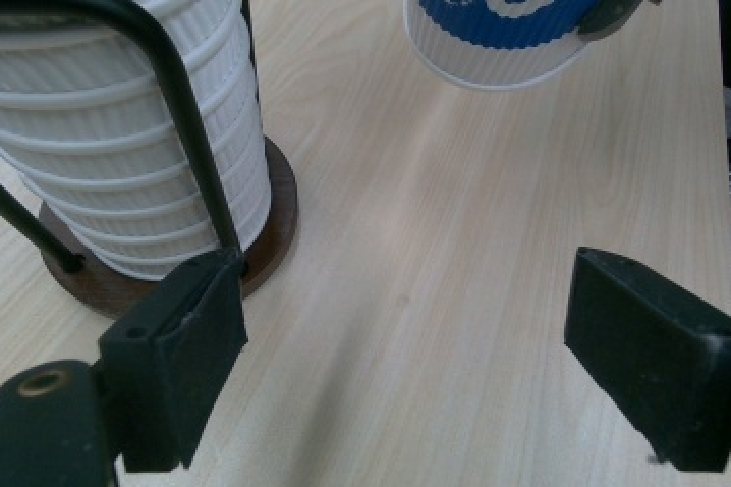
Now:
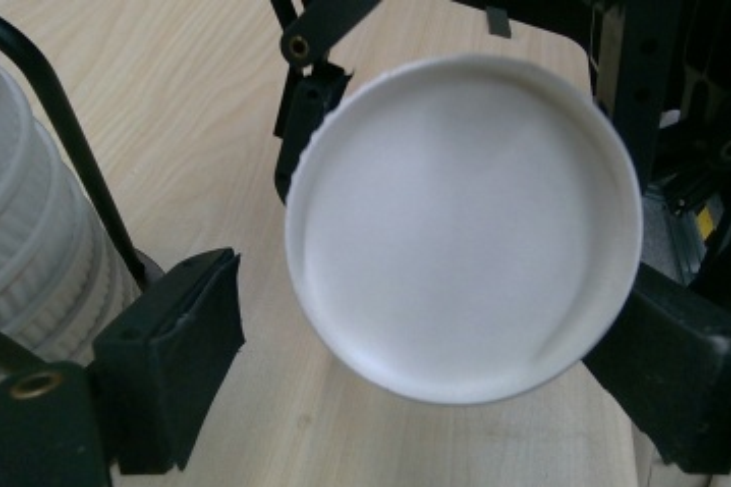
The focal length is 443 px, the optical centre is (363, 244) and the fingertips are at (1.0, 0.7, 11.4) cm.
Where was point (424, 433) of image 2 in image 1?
[519, 329]
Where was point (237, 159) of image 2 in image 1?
[348, 69]
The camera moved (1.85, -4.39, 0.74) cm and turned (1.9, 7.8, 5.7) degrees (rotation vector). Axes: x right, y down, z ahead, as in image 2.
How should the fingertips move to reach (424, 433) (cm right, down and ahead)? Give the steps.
Same point in image 1: (519, 329)
Lens distortion: small
With the camera's turn undone = (519, 329) rotated by (-1.9, -7.8, -5.7) degrees = (463, 328)
Disparity in y = 328 - 433 = -105 px
Pixels from centre = 328 - 244 = 84 px
Depth = (focal length * move down - pixels from centre * move ahead) / disparity = (443 * (-4.39) - 84 * 0.74) / (-105) = (-1944.77 - 62.16) / (-105) = -2006.93 / (-105) = 19.1 cm
Right of the camera = (x - centre x) * depth / focal length = (424 - 363) * 19.1 / 443 = 2.6 cm
Down from the camera = (y - centre y) * depth / focal length = (433 - 244) * 19.1 / 443 = 8.1 cm
Offset = (right, down, depth) - fingertips = (2.6, 8.1, 19.1) - (1.0, 0.7, 11.4) = (1.6, 7.4, 7.7) cm
Would closing now pinch that exact spot? no
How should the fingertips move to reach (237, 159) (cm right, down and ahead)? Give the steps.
Same point in image 1: (348, 69)
Lens distortion: small
With the camera's turn undone = (348, 69) rotated by (-1.9, -7.8, -5.7) degrees = (271, 88)
Disparity in y = 88 - 159 = -71 px
Pixels from centre = 88 - 244 = -156 px
Depth = (focal length * move down - pixels from centre * move ahead) / disparity = (443 * (-4.39) - (-156) * 0.74) / (-71) = (-1944.77 - (-115.44)) / (-71) = -1829.33 / (-71) = 25.8 cm
Right of the camera = (x - centre x) * depth / focal length = (237 - 363) * 25.8 / 443 = -7.3 cm
Down from the camera = (y - centre y) * depth / focal length = (159 - 244) * 25.8 / 443 = -5.0 cm
Offset = (right, down, depth) - fingertips = (-7.3, -5.0, 25.8) - (1.0, 0.7, 11.4) = (-8.3, -5.7, 14.4) cm
Would closing now pinch that exact spot? no
